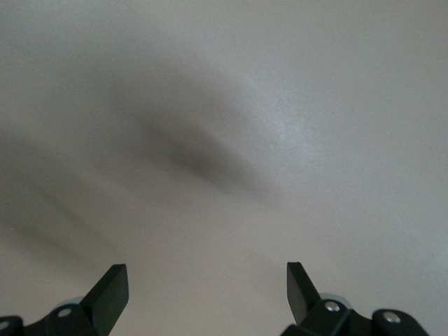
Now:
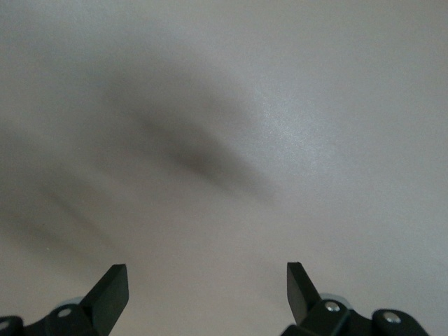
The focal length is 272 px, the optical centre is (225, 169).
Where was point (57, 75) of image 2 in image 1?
[12, 46]
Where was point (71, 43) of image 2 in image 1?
[26, 11]
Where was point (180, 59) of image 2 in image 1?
[141, 29]
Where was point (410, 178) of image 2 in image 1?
[380, 151]
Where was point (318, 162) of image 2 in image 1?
[287, 135]
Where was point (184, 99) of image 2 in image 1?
[147, 71]
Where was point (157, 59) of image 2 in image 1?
[118, 28]
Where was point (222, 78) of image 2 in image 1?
[186, 48]
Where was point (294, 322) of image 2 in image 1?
on the gripper
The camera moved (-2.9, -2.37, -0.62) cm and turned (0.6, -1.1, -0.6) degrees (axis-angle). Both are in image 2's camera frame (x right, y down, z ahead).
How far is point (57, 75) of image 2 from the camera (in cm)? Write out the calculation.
Same point in image 1: (12, 46)
Lens distortion: small
With the camera's turn undone = (12, 46) rotated by (-0.6, 1.1, 0.6) degrees = (23, 49)
Parallax in x = 23 - 57 = -34 px
Pixels from centre = 23 - 225 = -202 px
Depth = (focal length * move right - pixels from centre * move ahead) / parallax = (272 * (-2.9) - (-202) * (-0.62)) / (-34) = (-788.8 - 125.24) / (-34) = -914.04 / (-34) = 26.9 cm
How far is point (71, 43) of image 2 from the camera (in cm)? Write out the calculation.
Same point in image 1: (26, 11)
Lens distortion: small
With the camera's turn undone = (26, 11) rotated by (-0.6, 1.1, 0.6) degrees = (37, 15)
Parallax in x = 37 - 71 = -34 px
Pixels from centre = 37 - 225 = -188 px
Depth = (focal length * move right - pixels from centre * move ahead) / parallax = (272 * (-2.9) - (-188) * (-0.62)) / (-34) = (-788.8 - 116.56) / (-34) = -905.36 / (-34) = 26.6 cm
